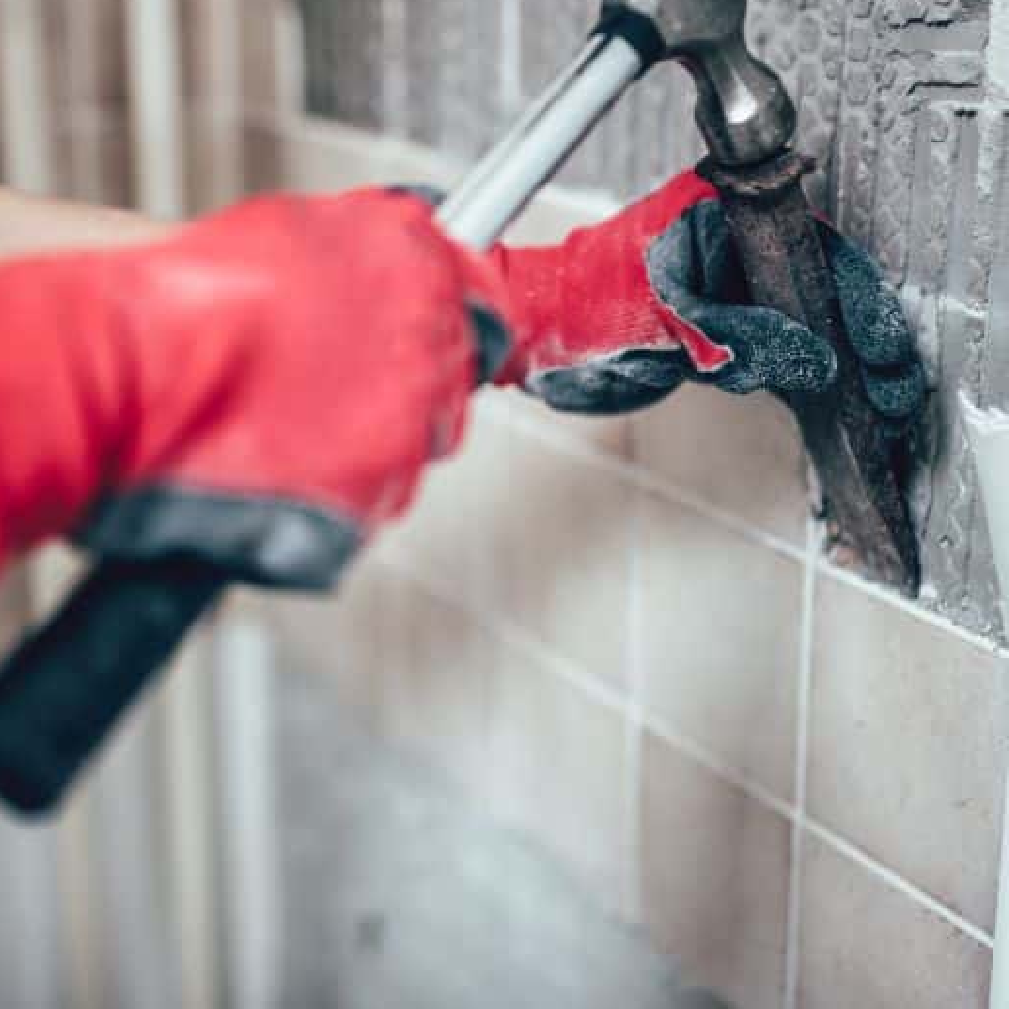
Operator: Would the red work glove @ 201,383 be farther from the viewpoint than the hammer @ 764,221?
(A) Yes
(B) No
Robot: B
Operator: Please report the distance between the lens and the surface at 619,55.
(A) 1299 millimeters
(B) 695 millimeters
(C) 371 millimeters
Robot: B
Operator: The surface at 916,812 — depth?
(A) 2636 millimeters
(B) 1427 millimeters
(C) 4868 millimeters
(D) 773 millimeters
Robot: D
